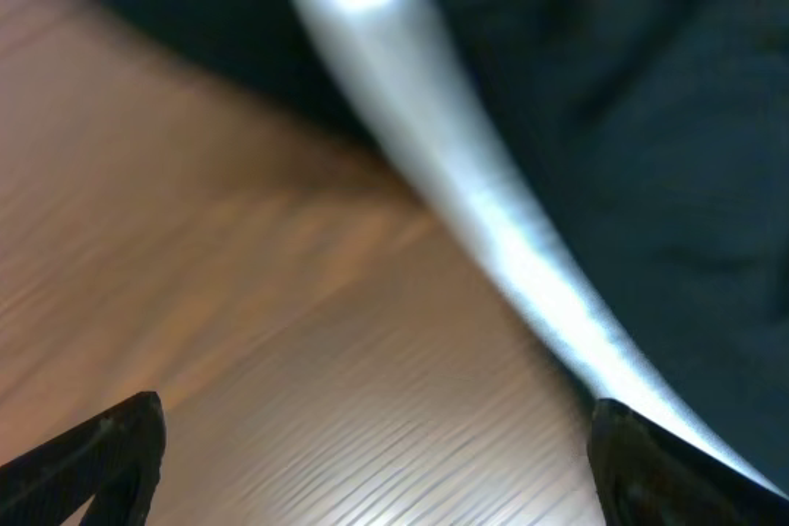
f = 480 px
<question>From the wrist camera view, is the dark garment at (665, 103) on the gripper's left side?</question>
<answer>no</answer>
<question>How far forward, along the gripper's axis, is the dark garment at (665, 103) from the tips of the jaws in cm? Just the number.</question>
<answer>13.1</answer>
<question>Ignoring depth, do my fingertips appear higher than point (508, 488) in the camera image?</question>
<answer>yes</answer>
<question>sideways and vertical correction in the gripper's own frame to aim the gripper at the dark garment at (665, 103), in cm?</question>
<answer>right 11.7; up 5.0</answer>
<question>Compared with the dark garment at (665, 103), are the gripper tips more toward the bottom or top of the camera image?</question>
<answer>bottom</answer>
